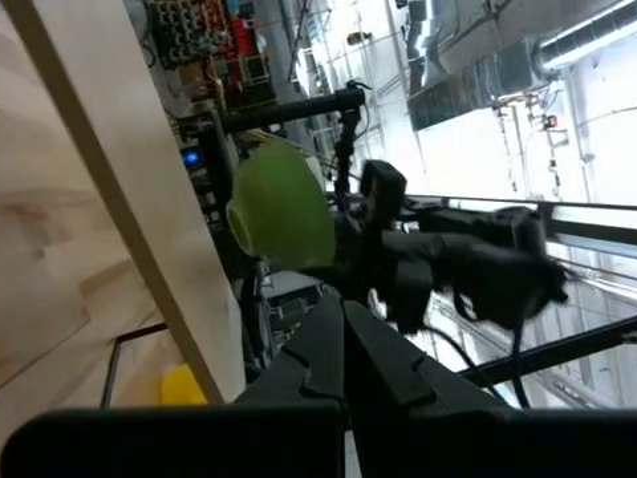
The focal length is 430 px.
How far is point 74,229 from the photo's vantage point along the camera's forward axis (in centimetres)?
46.1

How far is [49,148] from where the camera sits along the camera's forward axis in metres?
0.45

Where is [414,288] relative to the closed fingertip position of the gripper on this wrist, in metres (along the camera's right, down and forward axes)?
(0.073, 0.022, 0.252)

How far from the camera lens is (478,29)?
269.1cm

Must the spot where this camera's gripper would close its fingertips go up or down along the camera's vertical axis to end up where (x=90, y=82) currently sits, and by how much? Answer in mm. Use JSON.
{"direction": "up", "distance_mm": 99}

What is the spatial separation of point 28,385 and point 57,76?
254mm

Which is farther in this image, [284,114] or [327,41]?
[327,41]

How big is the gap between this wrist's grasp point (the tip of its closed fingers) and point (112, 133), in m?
0.18

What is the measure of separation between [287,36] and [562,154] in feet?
7.56

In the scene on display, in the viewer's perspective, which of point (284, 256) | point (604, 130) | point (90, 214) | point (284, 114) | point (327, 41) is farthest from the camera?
point (327, 41)

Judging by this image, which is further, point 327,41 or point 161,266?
point 327,41

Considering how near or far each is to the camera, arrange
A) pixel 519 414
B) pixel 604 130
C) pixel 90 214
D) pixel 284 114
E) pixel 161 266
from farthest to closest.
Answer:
pixel 604 130 → pixel 284 114 → pixel 90 214 → pixel 161 266 → pixel 519 414

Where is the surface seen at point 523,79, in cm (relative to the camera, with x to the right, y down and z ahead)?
(112.8, -88.1, 239.4)

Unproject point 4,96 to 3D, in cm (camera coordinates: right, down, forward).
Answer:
(-29.3, -13.3, 38.9)

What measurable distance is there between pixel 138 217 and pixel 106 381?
290 millimetres

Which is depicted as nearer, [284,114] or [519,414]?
[519,414]

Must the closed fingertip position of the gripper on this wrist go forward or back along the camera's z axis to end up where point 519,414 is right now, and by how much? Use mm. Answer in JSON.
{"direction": "back", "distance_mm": 72}

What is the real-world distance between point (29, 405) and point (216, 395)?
0.14 m

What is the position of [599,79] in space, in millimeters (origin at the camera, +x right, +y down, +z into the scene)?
(1388, -792, 2156)

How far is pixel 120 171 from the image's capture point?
0.22 metres

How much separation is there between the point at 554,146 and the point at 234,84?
2.50 metres

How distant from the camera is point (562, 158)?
243.9 cm

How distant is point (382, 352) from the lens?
7.6 cm

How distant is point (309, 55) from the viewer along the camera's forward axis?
3541 millimetres

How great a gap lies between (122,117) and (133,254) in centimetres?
8.2

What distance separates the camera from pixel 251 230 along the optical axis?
1.070ft

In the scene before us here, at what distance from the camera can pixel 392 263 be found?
0.39 m
